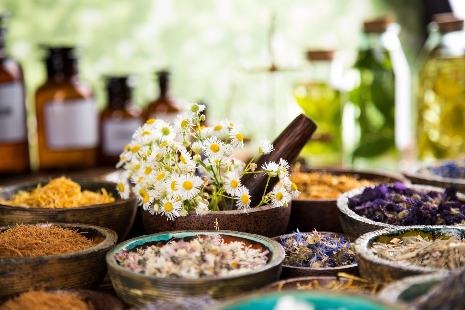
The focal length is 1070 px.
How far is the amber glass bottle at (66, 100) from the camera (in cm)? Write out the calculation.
Endpoints: (62, 47), (69, 167)
Physical size ≈ 13.3 cm
Size in pixels = √((69 − 62)² + (167 − 47)²) = 120 px
Distance from the camera = focal length × physical size / size in pixels = 1070 × 13.3 / 120 = 118.6 cm
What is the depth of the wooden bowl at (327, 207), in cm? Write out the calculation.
Endpoints: (286, 231), (406, 180)
Physical size ≈ 11.1 cm
Size in pixels = √((406 − 286)² + (231 − 180)²) = 130 px
Distance from the camera = focal length × physical size / size in pixels = 1070 × 11.1 / 130 = 91.4 cm
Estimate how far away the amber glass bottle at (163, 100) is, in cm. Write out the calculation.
Endpoints: (164, 70), (146, 120)
Physical size ≈ 6.7 cm
Size in pixels = √((164 − 146)² + (120 − 70)²) = 53 px
Distance from the camera = focal length × physical size / size in pixels = 1070 × 6.7 / 53 = 135.3 cm
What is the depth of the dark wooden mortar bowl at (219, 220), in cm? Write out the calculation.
Endpoints: (144, 226), (289, 220)
Physical size ≈ 11.3 cm
Size in pixels = √((289 − 144)² + (226 − 220)²) = 145 px
Distance from the camera = focal length × physical size / size in pixels = 1070 × 11.3 / 145 = 83.4 cm
